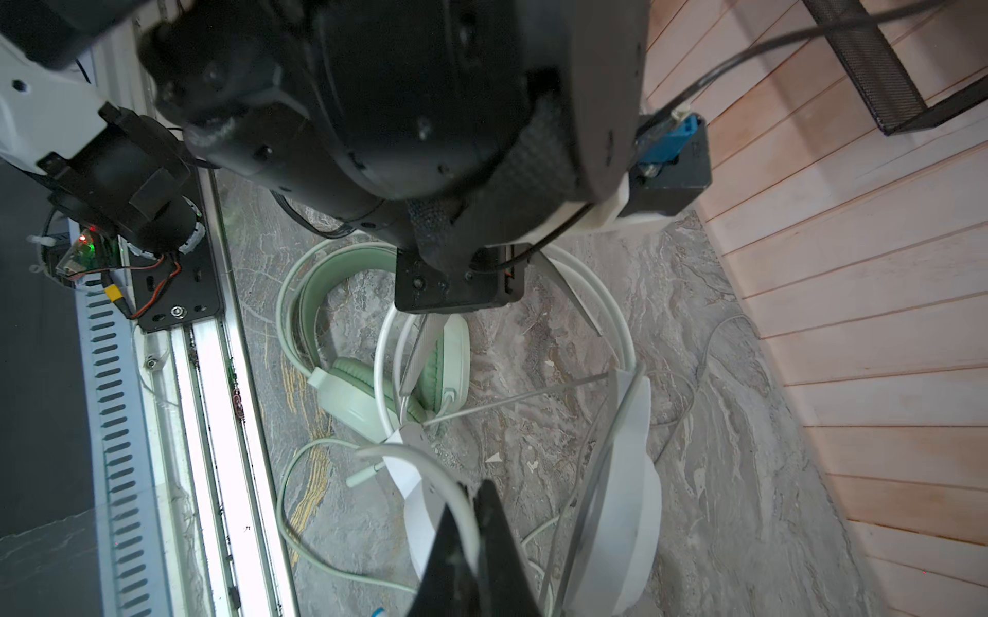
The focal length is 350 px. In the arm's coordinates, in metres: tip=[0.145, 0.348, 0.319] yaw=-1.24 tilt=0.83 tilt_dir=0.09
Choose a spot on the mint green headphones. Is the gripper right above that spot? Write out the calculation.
Mint green headphones: pixel (345, 382)
Where the gripper would land: (393, 446)
Offset right in the picture ≈ -0.050 m
Offset up in the picture ≈ 0.052 m
Picture right, in the arm's axes = (cos(yaw), sin(yaw)) = (cos(-1.24), sin(-1.24)) = (0.325, -0.946)
Picture up, in the arm's axes = (-sin(yaw), cos(yaw)) = (0.946, 0.325)
Move = offset right × picture right + offset up × picture up = -0.050 × (0.325, -0.946) + 0.052 × (0.946, 0.325) = (0.033, 0.064) m
Goal = tip + move = (0.145, 0.348) + (0.033, 0.064) = (0.178, 0.412) m
Length of the move = √(0.033² + 0.064²) = 0.072 m
Lined up (within 0.02 m)? 0.072 ≥ 0.02, so no
